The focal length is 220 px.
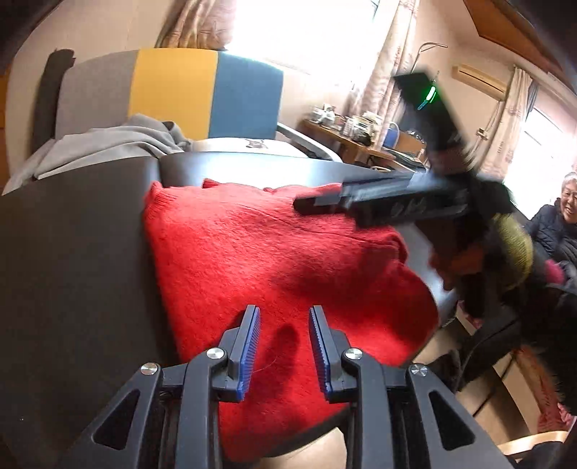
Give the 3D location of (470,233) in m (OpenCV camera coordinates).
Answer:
(0.129, -0.012, 0.113)

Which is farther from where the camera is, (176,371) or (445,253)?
(445,253)

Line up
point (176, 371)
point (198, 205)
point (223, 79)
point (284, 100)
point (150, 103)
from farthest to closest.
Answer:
point (284, 100) → point (223, 79) → point (150, 103) → point (198, 205) → point (176, 371)

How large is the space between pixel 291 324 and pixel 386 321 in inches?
3.30

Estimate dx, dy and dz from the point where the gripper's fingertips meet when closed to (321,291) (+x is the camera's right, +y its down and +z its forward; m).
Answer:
(0.028, -0.004, 0.031)

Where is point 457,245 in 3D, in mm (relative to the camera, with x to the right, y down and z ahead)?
(127, -3, 125)

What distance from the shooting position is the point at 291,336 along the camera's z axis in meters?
0.138

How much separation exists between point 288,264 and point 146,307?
136 millimetres

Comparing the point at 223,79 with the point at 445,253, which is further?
the point at 223,79

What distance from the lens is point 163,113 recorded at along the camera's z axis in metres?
0.707

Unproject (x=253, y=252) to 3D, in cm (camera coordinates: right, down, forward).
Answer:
(-2.3, 0.2, 16.8)

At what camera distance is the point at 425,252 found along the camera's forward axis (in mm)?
393

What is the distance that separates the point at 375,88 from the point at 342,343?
187.6cm

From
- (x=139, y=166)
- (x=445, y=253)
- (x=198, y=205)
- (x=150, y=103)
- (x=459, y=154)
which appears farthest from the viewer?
(x=150, y=103)

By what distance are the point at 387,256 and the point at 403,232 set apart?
0.301 meters

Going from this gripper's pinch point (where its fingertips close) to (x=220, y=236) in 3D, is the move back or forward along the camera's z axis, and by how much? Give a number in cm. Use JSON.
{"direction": "forward", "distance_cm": 4.1}

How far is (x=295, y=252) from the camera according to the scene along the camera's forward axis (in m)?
0.173

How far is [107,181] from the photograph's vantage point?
11.69 inches

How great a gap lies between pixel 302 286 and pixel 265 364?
0.201ft

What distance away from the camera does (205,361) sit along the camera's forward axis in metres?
0.074

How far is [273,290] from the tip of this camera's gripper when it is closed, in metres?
0.022

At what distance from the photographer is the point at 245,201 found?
218 mm

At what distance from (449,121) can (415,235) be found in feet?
1.341

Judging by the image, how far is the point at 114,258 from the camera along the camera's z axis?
19.5 cm

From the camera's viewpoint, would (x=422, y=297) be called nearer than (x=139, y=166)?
Yes

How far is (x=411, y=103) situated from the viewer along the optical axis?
3.94 inches

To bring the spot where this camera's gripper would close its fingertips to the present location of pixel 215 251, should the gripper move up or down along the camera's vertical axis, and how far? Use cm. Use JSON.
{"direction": "up", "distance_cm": 3.4}
